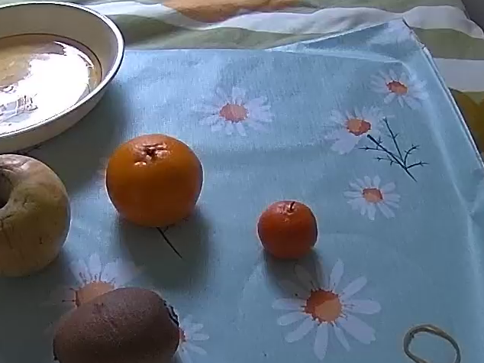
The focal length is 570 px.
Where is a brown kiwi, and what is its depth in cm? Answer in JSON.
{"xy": [122, 335], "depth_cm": 28.2}
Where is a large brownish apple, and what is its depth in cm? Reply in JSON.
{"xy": [8, 208], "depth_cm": 30.0}
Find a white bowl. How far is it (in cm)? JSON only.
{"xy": [72, 21], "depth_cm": 47.1}
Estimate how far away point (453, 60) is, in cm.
74.1
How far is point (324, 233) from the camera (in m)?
0.36
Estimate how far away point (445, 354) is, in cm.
30.9
